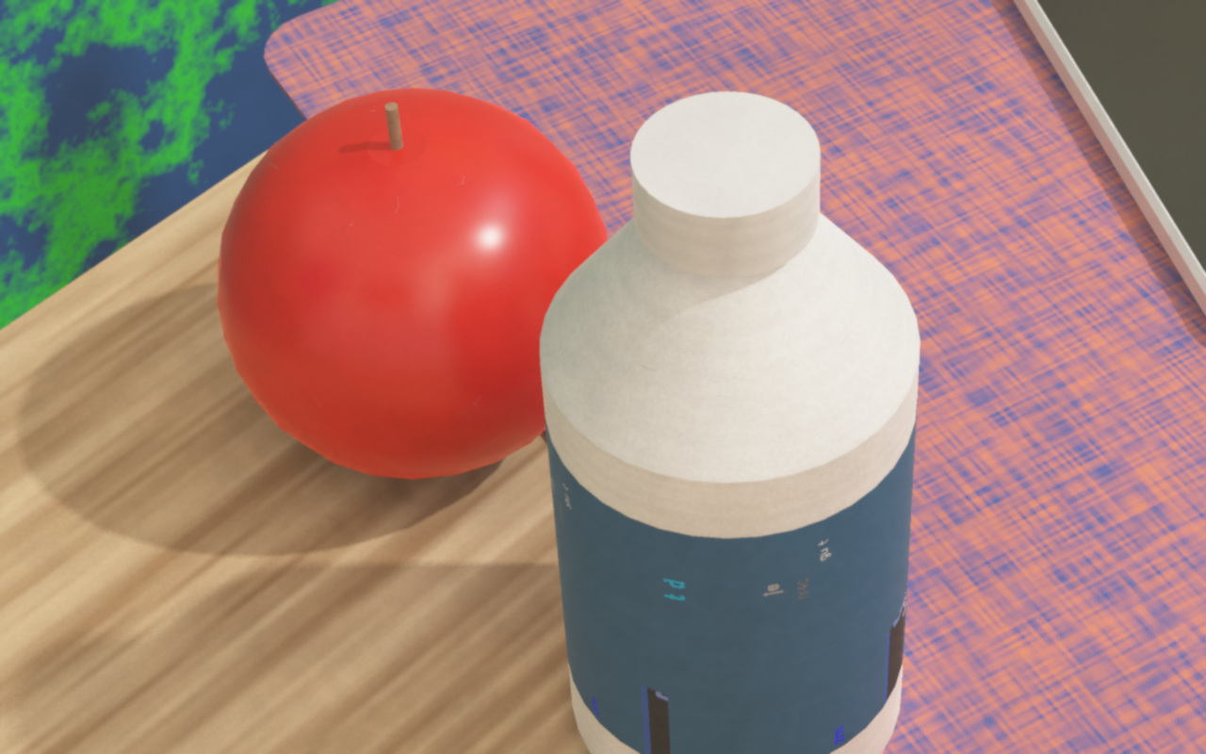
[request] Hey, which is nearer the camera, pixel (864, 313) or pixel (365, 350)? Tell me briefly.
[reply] Going with pixel (864, 313).
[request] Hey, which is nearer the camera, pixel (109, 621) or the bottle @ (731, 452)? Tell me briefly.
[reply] Going with the bottle @ (731, 452).
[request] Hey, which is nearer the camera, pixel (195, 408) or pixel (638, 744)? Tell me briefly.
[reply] Going with pixel (638, 744).
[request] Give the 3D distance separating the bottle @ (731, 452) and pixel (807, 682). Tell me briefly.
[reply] 62 mm or so.
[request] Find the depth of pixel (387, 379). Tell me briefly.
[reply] Roughly 512 mm.
